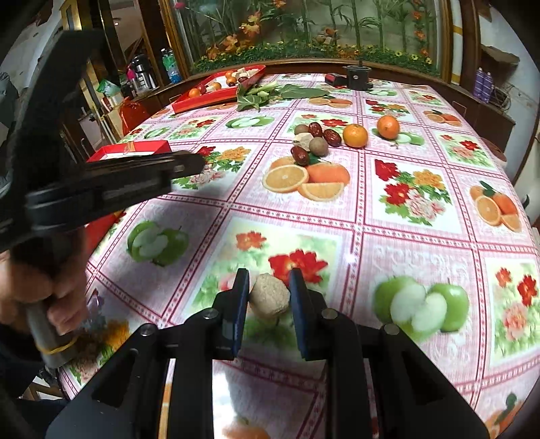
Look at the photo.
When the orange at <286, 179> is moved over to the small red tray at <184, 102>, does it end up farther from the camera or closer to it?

farther

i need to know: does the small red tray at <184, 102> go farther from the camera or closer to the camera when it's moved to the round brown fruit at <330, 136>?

closer

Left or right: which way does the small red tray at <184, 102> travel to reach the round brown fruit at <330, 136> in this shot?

right

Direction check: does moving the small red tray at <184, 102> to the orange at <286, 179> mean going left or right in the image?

right

